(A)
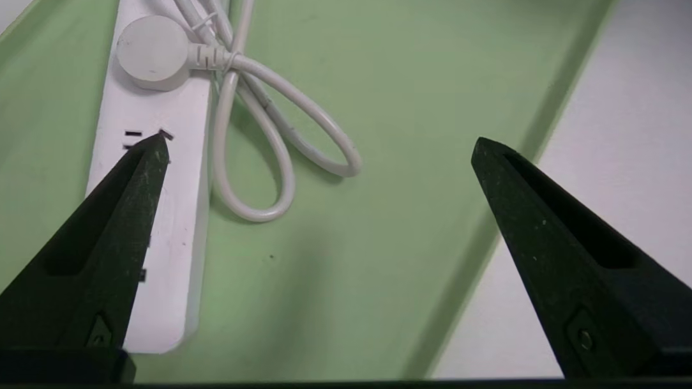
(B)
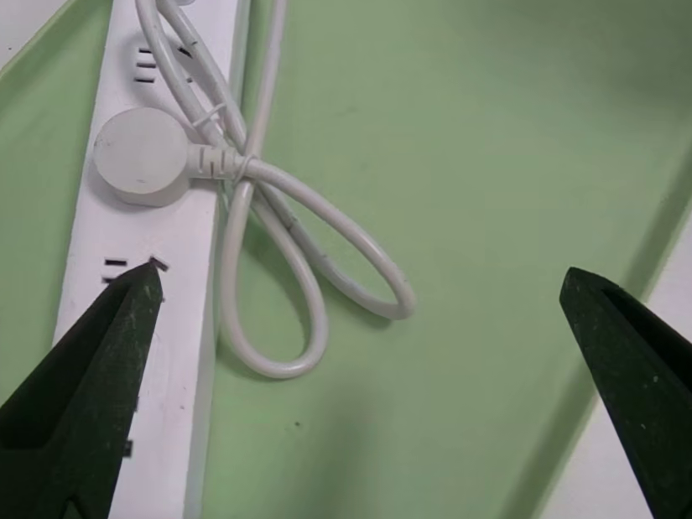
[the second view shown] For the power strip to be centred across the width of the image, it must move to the right.
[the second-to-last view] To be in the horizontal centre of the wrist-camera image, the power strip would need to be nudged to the right.
